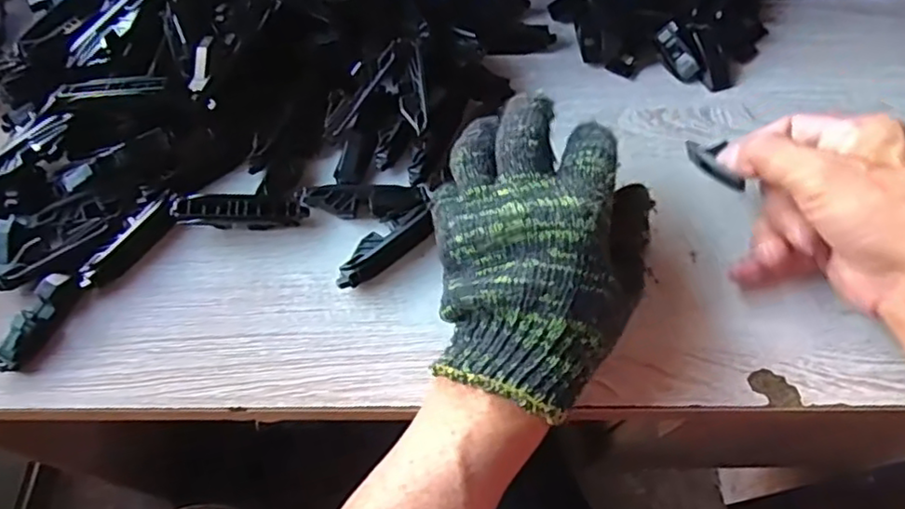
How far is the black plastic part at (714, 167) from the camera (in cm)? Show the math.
Opposite edges: (685, 142), (745, 189)
Actual size ≈ 4.4 cm
Size in pixels = √((745 - 685)² + (189 - 142)²) = 76 px
Focal length ≈ 640 px
Distance from the camera = focal length · actual size / size in pixels = 640 · 4.4 / 76 = 37.1 cm
